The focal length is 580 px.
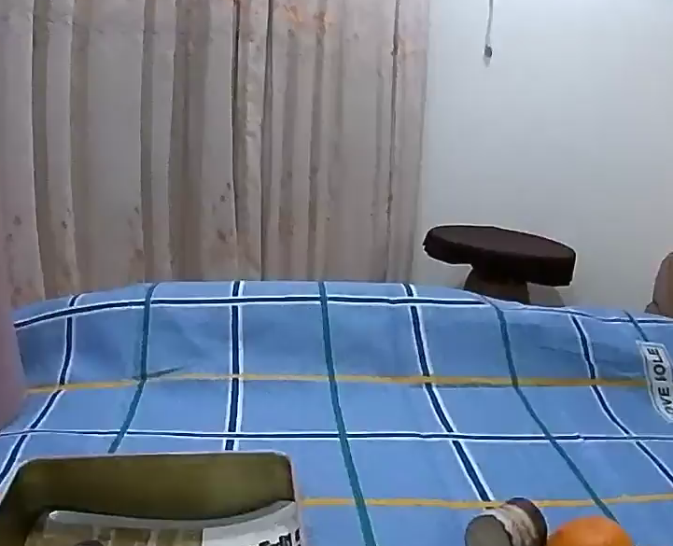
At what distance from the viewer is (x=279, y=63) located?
171.6 centimetres

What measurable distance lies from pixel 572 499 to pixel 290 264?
166.5 centimetres

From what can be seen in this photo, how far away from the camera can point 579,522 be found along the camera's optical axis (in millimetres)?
248

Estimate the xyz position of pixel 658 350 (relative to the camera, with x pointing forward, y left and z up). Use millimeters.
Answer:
(491, -310, -57)

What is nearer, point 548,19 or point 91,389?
point 91,389

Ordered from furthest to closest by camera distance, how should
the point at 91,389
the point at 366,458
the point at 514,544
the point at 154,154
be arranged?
the point at 154,154, the point at 91,389, the point at 366,458, the point at 514,544

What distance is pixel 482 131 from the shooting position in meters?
2.632

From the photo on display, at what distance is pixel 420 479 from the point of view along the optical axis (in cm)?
33.5

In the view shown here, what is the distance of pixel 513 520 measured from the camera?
25.2 cm

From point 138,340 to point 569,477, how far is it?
361 mm

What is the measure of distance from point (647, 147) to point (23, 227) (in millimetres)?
2422

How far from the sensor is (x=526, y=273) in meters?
2.128

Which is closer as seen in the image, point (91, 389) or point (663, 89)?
point (91, 389)

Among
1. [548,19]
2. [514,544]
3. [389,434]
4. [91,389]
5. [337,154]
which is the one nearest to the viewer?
[514,544]

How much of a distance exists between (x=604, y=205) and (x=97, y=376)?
98.33 inches

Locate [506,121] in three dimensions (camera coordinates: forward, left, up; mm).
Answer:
(2583, -776, 750)

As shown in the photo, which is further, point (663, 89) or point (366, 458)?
point (663, 89)

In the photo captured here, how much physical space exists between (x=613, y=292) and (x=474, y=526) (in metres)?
2.543

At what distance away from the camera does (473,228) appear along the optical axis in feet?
8.341

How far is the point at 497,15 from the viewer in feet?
8.145

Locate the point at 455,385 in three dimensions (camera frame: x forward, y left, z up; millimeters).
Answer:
(461, -99, -90)

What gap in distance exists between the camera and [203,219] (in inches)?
59.20

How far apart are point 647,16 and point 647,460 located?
8.330 feet
